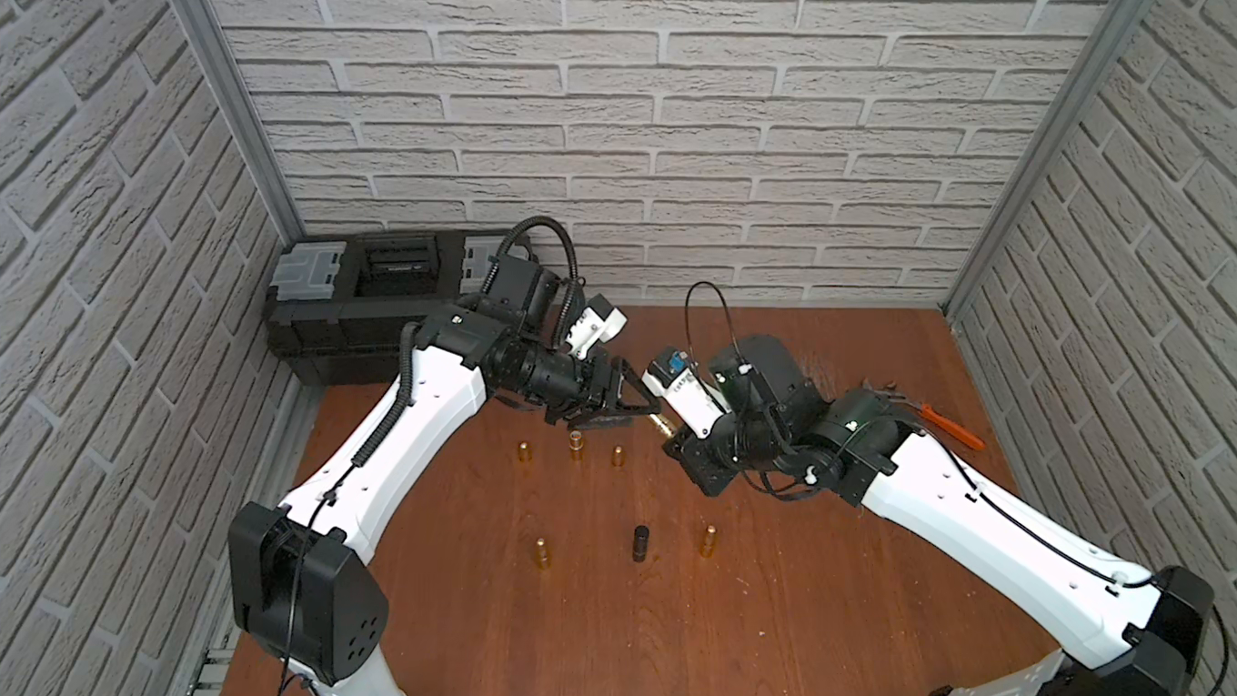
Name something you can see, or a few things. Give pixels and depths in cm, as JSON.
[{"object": "orange handled pliers", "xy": [950, 426], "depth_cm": 105.5}, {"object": "black grey toolbox", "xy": [366, 291], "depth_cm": 102.8}]
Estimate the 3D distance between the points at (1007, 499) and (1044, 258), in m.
0.732
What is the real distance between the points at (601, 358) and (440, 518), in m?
0.433
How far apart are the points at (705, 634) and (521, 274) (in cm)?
53.0
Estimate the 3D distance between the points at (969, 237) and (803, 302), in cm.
30.0
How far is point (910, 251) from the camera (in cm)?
118.6
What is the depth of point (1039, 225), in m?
1.032
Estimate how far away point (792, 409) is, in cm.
55.2
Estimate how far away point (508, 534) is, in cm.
94.5
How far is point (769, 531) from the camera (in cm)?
94.8
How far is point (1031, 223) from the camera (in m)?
1.054
